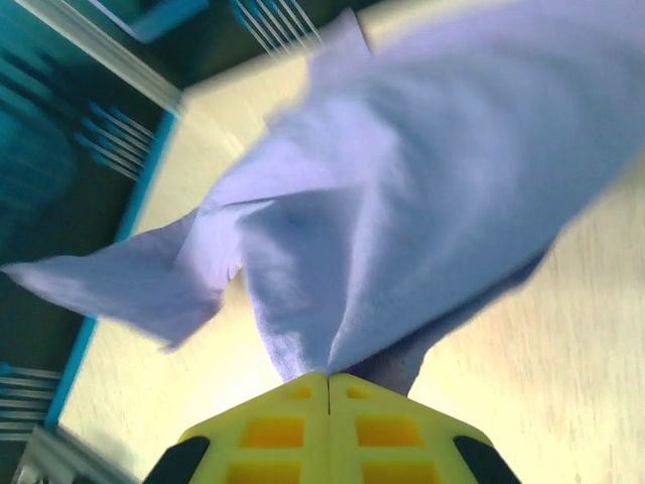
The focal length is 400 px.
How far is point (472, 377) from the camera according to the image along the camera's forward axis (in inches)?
12.65

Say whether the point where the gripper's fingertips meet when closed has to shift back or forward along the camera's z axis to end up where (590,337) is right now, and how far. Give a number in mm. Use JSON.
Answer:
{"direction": "forward", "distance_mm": 192}

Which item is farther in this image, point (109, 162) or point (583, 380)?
point (109, 162)

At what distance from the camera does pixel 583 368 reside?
280 mm

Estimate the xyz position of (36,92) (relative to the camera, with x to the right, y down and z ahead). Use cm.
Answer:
(-53.8, -28.8, 73.1)

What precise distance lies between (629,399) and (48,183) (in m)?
0.90

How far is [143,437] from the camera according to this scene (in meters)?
0.53

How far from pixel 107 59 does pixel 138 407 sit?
0.69 meters

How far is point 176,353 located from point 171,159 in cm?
42.7

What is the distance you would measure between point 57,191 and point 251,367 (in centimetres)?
57.4

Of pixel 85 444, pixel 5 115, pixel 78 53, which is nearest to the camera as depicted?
pixel 85 444

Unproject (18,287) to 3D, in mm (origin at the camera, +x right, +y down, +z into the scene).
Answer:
(-552, 76, 706)

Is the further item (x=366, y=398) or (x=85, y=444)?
(x=85, y=444)

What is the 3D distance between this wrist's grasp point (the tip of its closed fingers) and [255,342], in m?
0.40

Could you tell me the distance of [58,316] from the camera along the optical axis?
75.3 centimetres

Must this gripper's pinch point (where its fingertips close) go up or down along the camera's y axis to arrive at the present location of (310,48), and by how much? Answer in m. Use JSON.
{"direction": "up", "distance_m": 0.364}

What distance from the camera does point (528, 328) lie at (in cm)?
31.1

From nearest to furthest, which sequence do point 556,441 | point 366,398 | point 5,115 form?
1. point 366,398
2. point 556,441
3. point 5,115

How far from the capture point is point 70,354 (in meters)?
0.77

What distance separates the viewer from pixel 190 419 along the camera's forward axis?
0.49m

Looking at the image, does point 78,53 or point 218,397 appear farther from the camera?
point 78,53

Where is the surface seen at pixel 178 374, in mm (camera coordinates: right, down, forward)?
(-199, 176, 538)

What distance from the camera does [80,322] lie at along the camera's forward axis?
78.2cm

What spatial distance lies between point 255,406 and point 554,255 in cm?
31.9

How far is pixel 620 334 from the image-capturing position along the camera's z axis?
0.28 m

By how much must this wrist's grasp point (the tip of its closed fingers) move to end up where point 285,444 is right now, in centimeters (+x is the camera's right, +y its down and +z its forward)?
(-0.8, 0.1, -2.1)

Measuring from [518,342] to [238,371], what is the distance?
315mm
